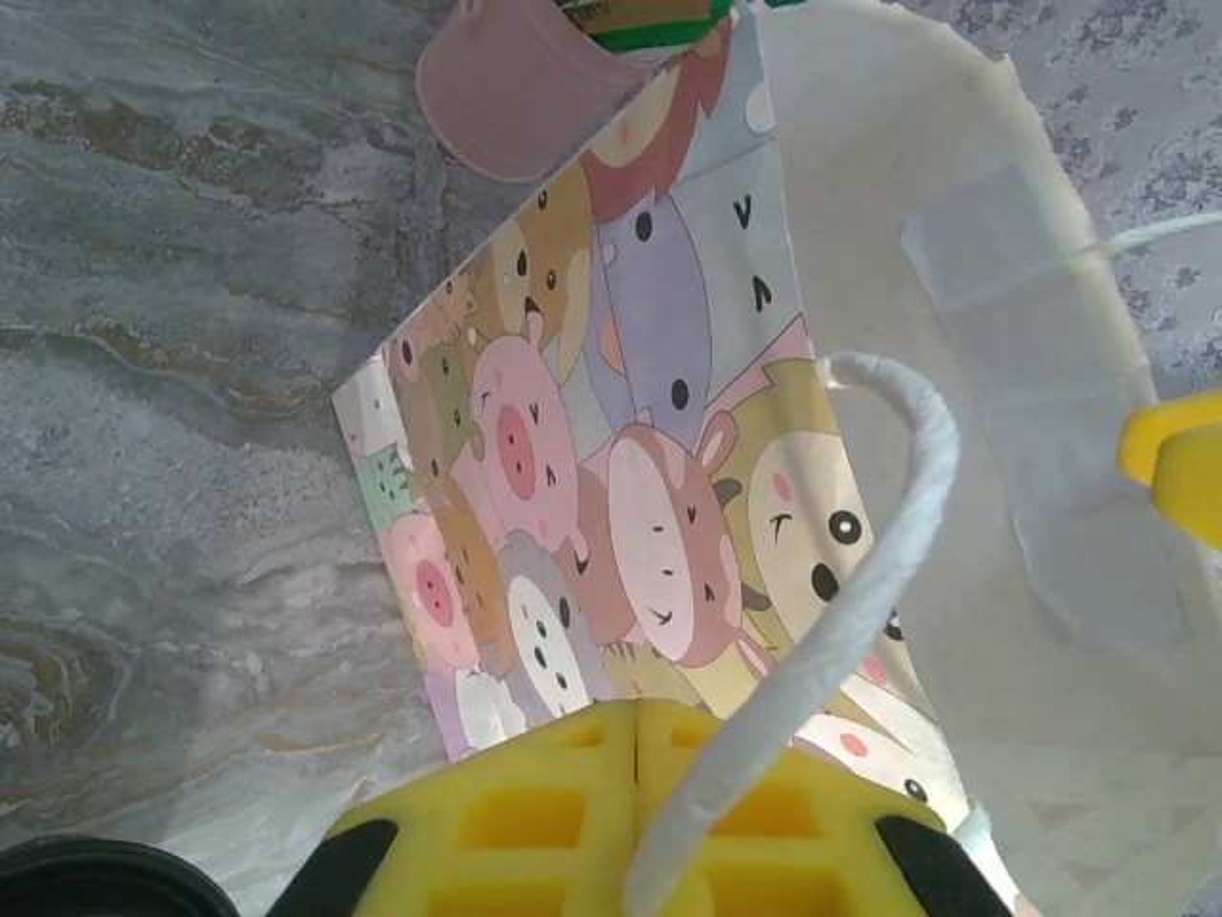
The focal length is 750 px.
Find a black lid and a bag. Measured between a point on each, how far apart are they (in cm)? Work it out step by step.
Black lid: pixel (52, 877), depth ≈ 16.7 cm
Bag: pixel (617, 507), depth ≈ 17.8 cm
Difference across the image ≈ 15.1 cm
Depth difference = 17.8 − 16.7 = 1.1 cm
Distance = √(difference across the image² + depth difference²) = √(15.1² + 1.1²) = 15.1 cm
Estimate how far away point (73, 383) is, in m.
0.282
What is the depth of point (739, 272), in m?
0.135
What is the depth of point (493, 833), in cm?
6.9
